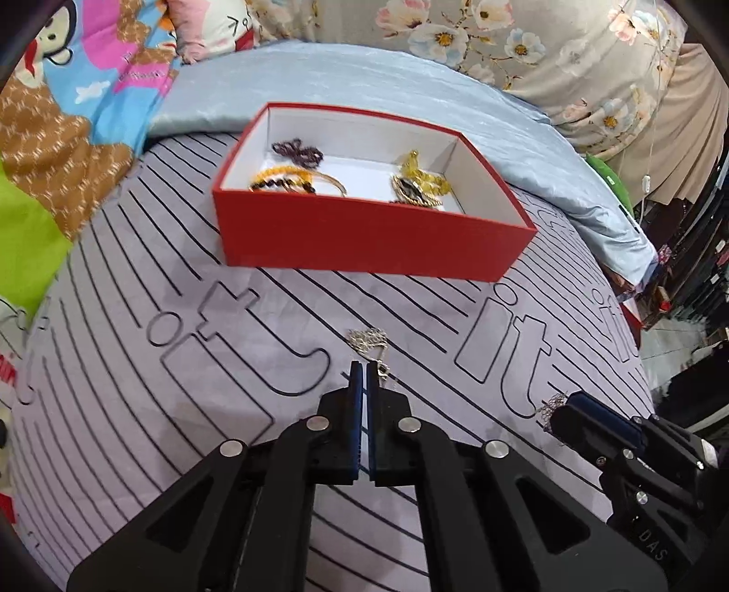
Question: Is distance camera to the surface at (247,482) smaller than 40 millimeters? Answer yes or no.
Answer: No

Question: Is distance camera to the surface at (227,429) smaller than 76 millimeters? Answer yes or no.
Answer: No

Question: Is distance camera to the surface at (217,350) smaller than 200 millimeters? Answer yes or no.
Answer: Yes

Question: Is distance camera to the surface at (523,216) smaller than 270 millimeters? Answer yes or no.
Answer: Yes

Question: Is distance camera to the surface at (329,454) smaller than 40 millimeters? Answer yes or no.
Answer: No

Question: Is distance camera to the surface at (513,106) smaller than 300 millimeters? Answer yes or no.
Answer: No

